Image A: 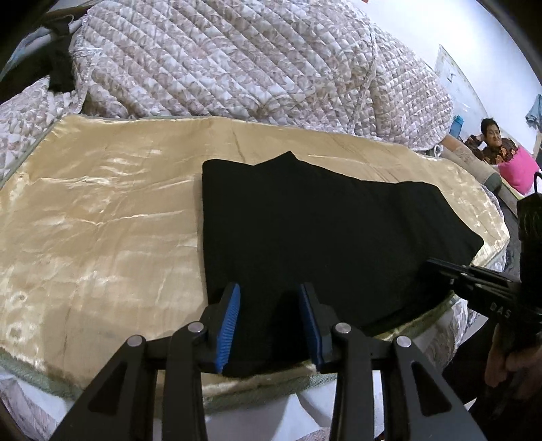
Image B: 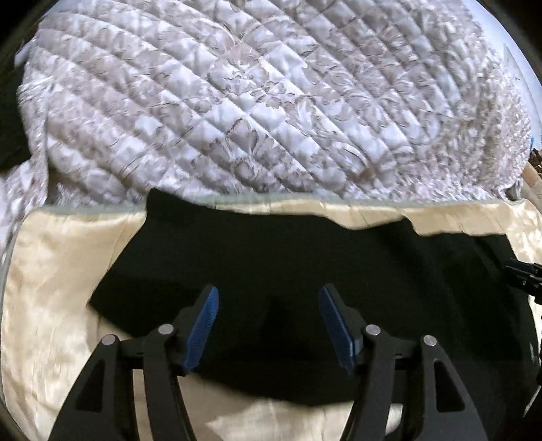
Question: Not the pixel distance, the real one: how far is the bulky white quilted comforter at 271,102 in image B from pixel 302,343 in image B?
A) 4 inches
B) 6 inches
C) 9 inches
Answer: C)

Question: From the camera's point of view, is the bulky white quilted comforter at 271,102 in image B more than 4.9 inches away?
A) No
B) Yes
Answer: B)

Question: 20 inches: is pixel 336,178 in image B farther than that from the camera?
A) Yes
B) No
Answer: B)

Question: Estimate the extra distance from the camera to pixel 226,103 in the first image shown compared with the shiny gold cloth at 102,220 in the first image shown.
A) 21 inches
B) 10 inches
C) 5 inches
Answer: B)

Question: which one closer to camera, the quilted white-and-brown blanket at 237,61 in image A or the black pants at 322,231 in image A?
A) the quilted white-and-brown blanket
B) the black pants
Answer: B)

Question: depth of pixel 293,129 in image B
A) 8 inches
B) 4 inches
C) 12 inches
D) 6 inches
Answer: A)

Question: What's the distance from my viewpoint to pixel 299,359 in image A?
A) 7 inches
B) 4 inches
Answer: B)

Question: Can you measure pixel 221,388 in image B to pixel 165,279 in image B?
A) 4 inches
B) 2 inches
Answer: A)

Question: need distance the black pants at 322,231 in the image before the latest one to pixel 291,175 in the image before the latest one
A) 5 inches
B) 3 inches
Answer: B)

